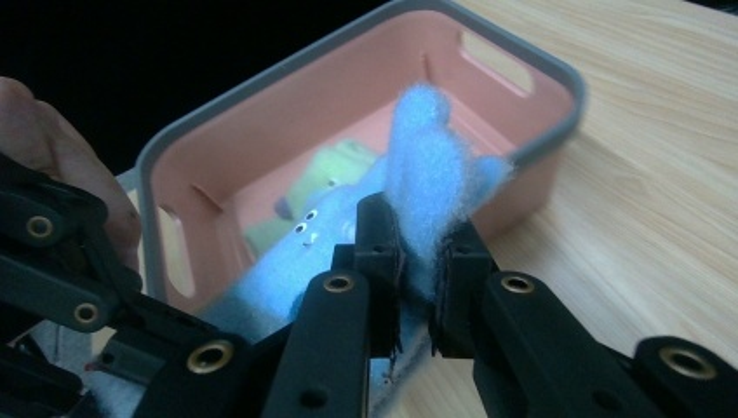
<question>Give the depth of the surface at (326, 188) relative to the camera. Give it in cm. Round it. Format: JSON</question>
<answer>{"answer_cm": 27}</answer>
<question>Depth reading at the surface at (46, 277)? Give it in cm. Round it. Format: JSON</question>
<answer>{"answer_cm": 9}</answer>
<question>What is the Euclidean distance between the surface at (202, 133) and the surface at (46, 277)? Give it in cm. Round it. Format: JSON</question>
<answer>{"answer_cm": 24}</answer>
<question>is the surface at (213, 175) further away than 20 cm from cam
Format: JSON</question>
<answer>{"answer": true}</answer>
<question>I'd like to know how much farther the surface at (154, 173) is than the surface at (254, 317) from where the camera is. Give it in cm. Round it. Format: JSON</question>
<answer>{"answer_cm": 18}</answer>
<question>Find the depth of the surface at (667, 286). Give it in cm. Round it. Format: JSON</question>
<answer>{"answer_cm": 22}</answer>
